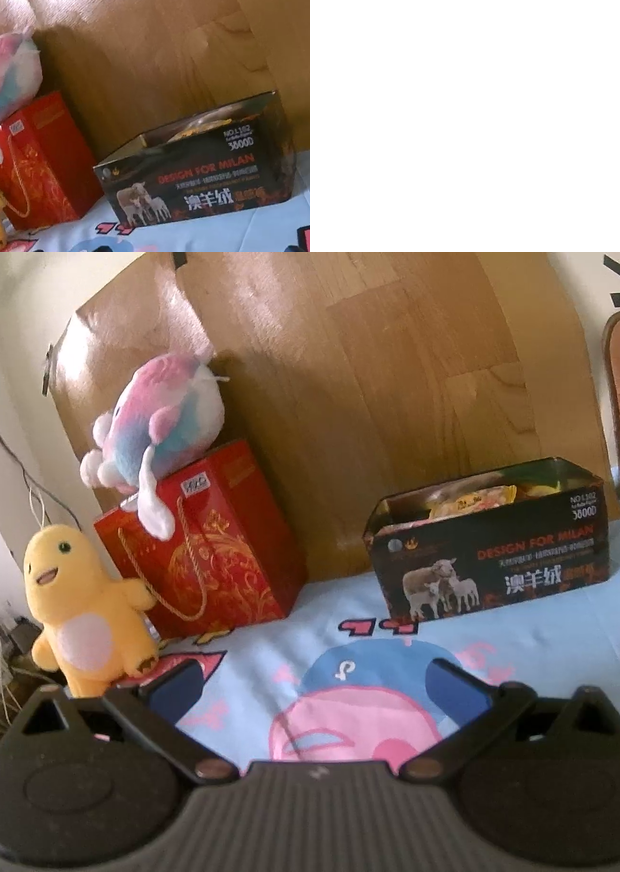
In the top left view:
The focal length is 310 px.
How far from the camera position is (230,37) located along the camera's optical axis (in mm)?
336

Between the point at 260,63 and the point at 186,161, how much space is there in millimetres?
150

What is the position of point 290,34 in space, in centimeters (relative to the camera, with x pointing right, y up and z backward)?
(14.1, 10.4, -30.5)

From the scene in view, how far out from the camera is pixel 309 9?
285 mm

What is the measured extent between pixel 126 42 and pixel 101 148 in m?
0.185

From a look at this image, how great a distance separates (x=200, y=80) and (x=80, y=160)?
0.241 meters

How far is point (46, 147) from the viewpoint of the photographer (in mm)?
448

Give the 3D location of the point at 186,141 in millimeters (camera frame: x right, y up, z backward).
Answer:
(27, -13, -267)

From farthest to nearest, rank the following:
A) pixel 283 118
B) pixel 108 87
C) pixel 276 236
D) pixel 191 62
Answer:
pixel 108 87, pixel 191 62, pixel 283 118, pixel 276 236

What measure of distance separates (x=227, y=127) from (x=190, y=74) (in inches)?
5.72

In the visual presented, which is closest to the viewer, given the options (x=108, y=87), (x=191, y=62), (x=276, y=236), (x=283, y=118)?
(x=276, y=236)

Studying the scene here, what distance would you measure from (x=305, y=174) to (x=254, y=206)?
0.216 ft

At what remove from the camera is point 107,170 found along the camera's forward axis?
31.9 cm

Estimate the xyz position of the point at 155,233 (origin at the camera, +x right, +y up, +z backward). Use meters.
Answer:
(-0.001, -0.106, -0.297)

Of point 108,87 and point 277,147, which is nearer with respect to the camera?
point 277,147

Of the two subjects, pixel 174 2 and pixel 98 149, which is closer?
pixel 174 2

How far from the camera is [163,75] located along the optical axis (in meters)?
0.395

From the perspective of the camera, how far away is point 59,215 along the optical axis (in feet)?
1.538

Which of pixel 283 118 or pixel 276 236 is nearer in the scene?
pixel 276 236

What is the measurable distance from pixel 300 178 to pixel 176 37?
8.48 inches

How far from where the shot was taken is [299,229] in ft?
0.650

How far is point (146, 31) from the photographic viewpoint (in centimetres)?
38.1

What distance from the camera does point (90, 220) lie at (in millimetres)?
426
